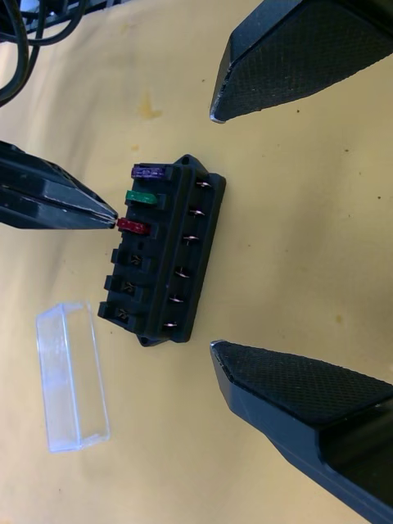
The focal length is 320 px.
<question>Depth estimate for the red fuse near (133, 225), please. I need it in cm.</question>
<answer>Around 17.5cm.</answer>
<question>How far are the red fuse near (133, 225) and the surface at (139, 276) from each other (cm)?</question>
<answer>Around 2.8cm.</answer>
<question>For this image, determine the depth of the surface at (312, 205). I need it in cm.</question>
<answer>Around 15.3cm.</answer>
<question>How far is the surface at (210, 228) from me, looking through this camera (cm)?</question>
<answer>Around 18.2cm.</answer>
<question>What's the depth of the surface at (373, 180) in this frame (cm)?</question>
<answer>Around 13.7cm.</answer>
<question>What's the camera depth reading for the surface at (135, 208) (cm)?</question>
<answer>Around 18.4cm.</answer>
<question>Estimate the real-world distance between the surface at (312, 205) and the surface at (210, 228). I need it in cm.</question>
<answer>Around 5.7cm.</answer>
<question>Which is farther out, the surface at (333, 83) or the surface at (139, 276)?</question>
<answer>The surface at (139, 276).</answer>
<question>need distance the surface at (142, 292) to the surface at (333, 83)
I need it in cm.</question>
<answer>Around 12.5cm.</answer>
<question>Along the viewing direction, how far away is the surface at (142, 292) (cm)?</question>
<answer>Around 17.0cm.</answer>
